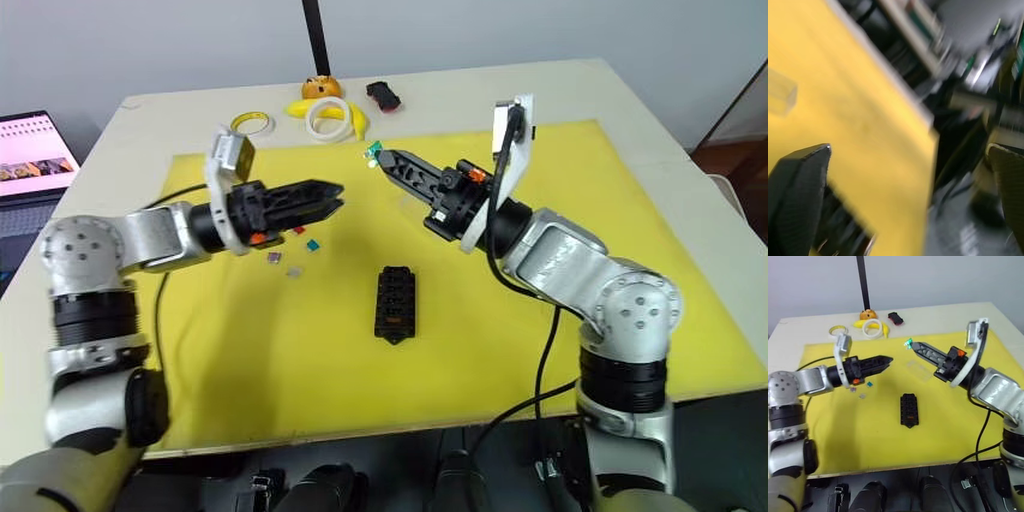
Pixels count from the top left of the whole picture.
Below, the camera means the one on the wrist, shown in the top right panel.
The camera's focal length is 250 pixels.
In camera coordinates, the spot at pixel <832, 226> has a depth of one hundred ninety-eight millimetres.
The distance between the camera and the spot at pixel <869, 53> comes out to six hundred eight millimetres.
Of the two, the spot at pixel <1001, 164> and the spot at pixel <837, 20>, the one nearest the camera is the spot at pixel <1001, 164>.
